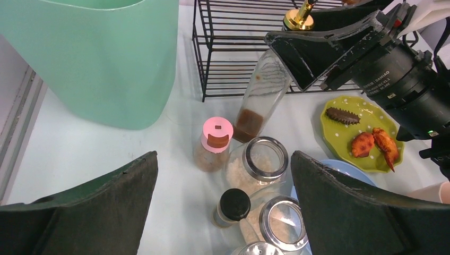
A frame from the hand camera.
Input: with the gripper stationary, does the green plate at pixel 339,133 need to move left to line up with it?
A: No
B: Yes
Output: B
Input: To be placed on the small black-capped jar, does the green plate at pixel 339,133 have to go down or up in the frame?
A: down
B: up
Output: A
Input: relative to the small black-capped jar, is the pink-lidded shaker down or up in the photo
A: up
B: down
Output: A
Input: Destination is the green plate at pixel 339,133. Moving the small black-capped jar there: closer to the camera or farther from the camera?
A: closer
B: farther
Output: B
Input: To get the pink-lidded shaker over to the green plate at pixel 339,133, would it have to go right or left in the image?
A: right
B: left
Output: A
Input: Seen in the photo, is the green plate at pixel 339,133 positioned left or right of the small black-capped jar?
A: right
B: left
Output: A
Input: gripper goes 200 mm forward, fingertips short of the pink-lidded shaker?
A: Yes
B: No
Output: B
